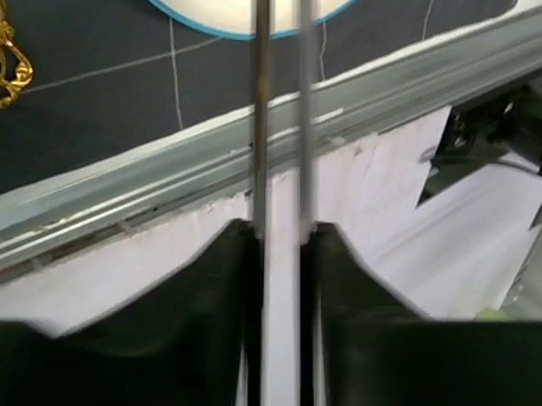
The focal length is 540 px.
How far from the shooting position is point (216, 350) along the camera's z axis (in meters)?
0.076

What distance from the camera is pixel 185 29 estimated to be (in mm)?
257

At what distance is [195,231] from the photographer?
1.153 feet

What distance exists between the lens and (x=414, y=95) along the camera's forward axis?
1.393 feet

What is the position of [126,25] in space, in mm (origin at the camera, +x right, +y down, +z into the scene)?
(-63, -78, 238)

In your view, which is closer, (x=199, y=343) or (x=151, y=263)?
(x=199, y=343)

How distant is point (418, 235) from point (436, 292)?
198 millimetres

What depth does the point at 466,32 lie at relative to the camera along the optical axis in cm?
41.8

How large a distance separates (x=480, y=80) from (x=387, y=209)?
5.69 inches

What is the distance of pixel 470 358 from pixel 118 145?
0.260 metres

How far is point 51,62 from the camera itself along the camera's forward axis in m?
0.228

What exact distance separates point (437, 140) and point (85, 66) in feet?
1.118

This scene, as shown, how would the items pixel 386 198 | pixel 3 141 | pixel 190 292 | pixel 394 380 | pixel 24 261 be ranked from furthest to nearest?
pixel 386 198
pixel 24 261
pixel 3 141
pixel 190 292
pixel 394 380

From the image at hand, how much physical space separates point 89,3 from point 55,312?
0.180 meters

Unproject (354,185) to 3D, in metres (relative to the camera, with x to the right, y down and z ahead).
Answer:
(0.069, -0.014, 0.441)

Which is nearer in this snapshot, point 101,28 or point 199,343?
point 199,343

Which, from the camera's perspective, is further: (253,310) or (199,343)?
(253,310)

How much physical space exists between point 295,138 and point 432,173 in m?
0.216

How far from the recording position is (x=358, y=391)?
0.125 ft

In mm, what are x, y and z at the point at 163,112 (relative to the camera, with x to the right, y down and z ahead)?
(-54, -46, 279)

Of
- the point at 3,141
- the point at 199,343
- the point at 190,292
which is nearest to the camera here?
the point at 199,343

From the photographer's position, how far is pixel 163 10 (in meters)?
0.223

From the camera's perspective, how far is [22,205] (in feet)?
0.865
